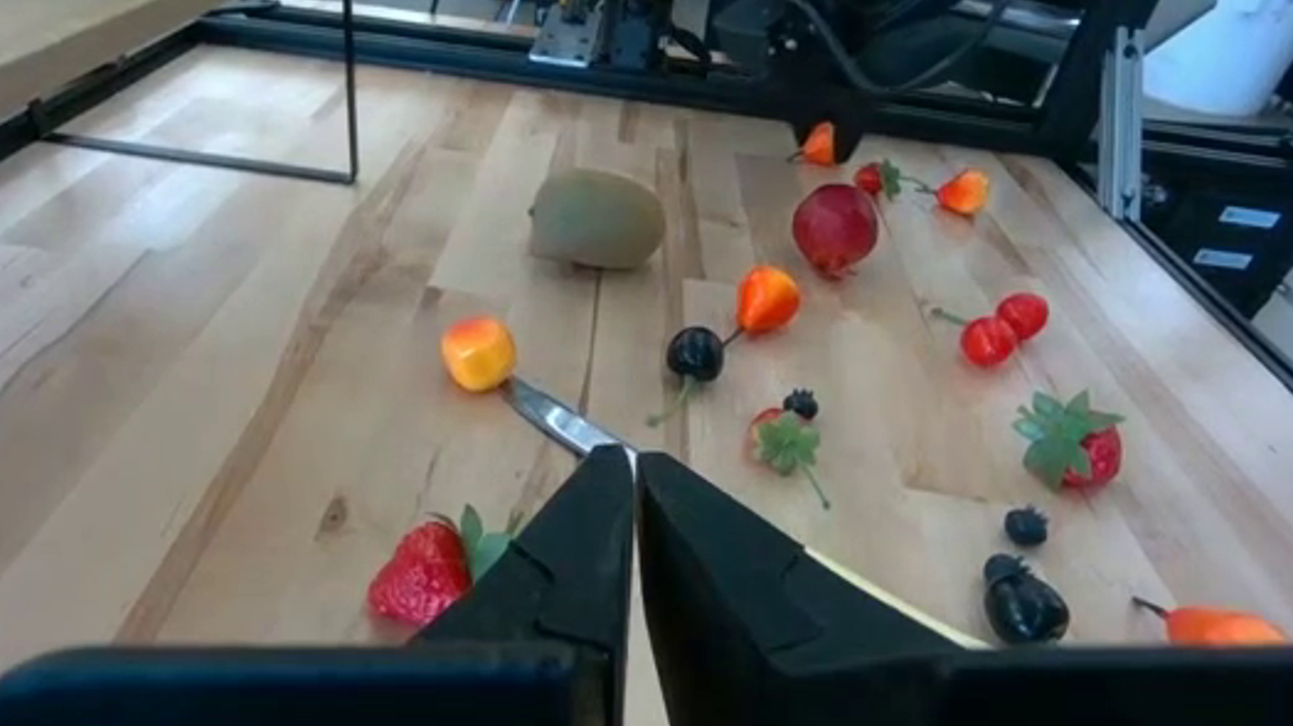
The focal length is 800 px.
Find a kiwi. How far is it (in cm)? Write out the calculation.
Pixel: (594, 212)
Opposite edges: (533, 219), (663, 219)
Apparent span = 663 - 533 = 130 px
True span ~ 7.0 cm
Depth = focal length * true span / apparent span = 800 * 7.0 / 130 = 43.1 cm
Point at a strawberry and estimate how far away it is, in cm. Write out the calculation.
Pixel: (1077, 444)
Opposite edges: (1068, 404), (1068, 486)
Apparent span = 486 - 404 = 82 px
True span ~ 3.3 cm
Depth = focal length * true span / apparent span = 800 * 3.3 / 82 = 32.2 cm
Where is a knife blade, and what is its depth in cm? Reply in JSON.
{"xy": [557, 419], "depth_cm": 32.9}
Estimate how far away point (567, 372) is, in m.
0.36
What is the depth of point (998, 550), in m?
0.30
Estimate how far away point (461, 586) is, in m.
0.24
